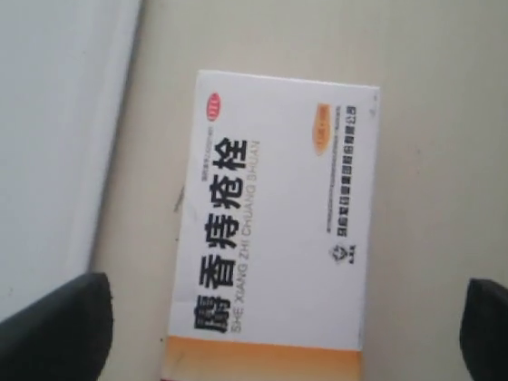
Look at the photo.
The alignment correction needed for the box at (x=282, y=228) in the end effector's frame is 0.3 centimeters to the left and 2.0 centimeters up.
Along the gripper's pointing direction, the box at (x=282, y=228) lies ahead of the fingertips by 0.7 centimeters.
